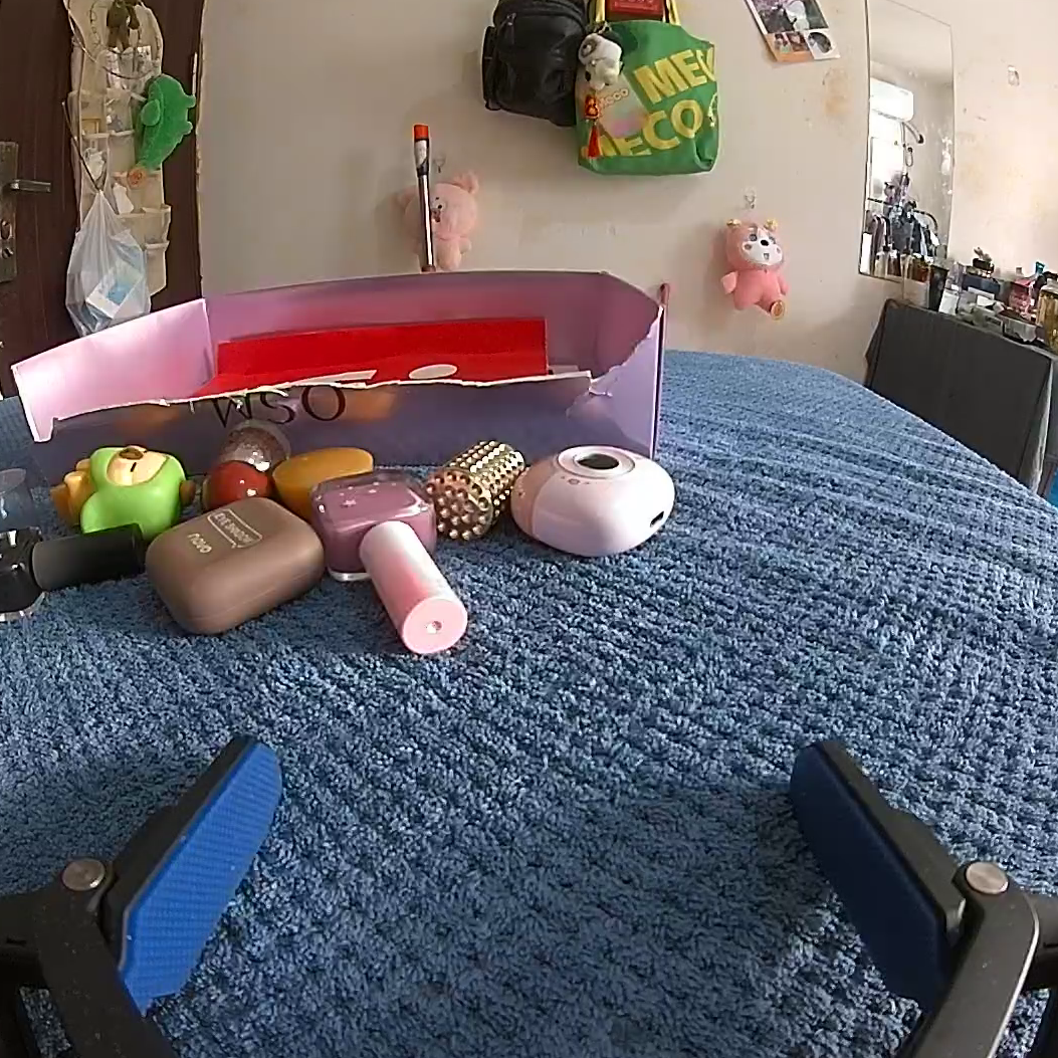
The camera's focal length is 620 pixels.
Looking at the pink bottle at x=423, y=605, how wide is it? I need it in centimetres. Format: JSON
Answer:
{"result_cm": 1.5}
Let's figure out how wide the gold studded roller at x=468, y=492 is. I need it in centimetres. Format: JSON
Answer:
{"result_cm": 2.4}
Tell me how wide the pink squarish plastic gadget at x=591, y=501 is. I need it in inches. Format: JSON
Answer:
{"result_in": 2.0}
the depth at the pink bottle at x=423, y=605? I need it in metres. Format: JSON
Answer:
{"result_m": 0.139}
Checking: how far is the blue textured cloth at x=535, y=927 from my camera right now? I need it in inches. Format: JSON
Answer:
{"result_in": 3.3}
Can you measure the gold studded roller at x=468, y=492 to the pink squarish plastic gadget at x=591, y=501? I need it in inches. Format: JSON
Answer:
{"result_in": 1.5}
